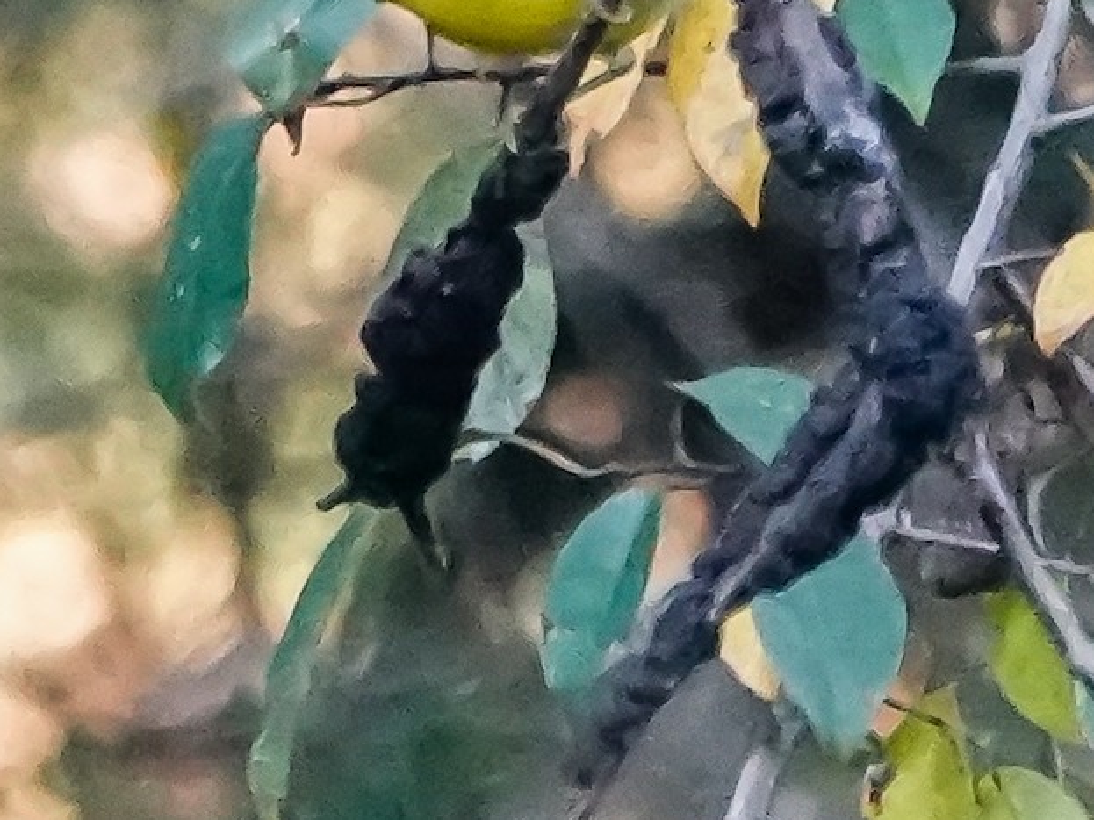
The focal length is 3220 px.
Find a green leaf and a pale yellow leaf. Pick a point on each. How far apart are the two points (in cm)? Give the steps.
Green leaf: at (302, 664), depth ≈ 67.8 cm
Pale yellow leaf: at (715, 99), depth ≈ 63.2 cm
Difference in the image plane ≈ 14.6 cm
Depth difference = 67.8 − 63.2 = 4.6 cm
Distance = √(difference in the image plane² + depth difference²) = √(14.6² + 4.6²) = 15.3 cm
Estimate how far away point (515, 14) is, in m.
0.905
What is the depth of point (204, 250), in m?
0.670
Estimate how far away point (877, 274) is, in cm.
44.0
